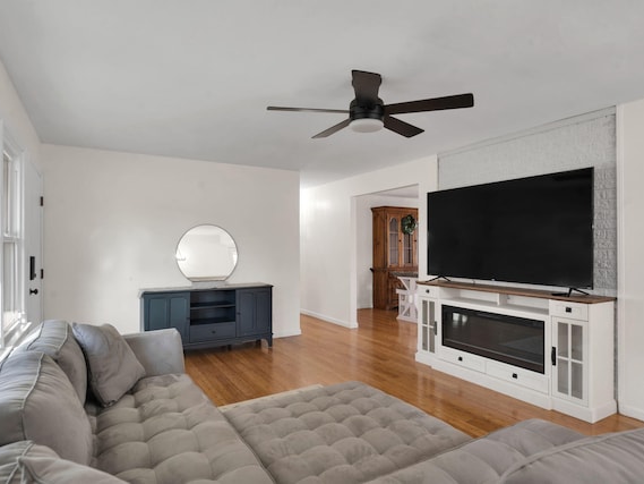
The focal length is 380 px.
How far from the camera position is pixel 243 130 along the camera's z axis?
3.73 metres

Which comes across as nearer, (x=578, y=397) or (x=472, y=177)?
(x=578, y=397)

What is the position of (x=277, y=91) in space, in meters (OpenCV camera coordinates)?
(-0.33, -1.11, 2.77)

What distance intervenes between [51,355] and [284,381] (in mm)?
2411

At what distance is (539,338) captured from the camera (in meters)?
3.34

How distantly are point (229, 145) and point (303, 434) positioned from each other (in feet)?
11.1

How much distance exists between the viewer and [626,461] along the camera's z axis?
0.77 m

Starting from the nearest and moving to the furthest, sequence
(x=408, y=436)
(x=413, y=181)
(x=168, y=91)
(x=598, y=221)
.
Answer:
(x=408, y=436)
(x=168, y=91)
(x=598, y=221)
(x=413, y=181)

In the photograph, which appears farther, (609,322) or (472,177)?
(472,177)

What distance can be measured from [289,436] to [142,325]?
3367 millimetres

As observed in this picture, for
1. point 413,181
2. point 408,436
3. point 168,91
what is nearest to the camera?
point 408,436

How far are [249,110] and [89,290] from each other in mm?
2985

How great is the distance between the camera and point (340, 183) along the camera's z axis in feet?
21.2

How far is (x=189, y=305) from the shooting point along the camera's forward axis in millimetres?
4578

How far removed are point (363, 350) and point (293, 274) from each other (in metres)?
1.59

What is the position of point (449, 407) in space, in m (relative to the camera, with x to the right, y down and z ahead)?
(1.06, 1.37, 3.18)

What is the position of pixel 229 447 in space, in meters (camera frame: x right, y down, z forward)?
(-0.39, 0.85, 1.56)

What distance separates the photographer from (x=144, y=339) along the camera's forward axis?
2681 millimetres

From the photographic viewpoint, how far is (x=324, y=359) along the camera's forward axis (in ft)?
14.8

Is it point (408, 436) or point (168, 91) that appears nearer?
point (408, 436)

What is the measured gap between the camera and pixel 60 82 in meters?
2.61

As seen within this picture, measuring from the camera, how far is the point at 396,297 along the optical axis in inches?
318

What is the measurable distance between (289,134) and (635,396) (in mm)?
3682
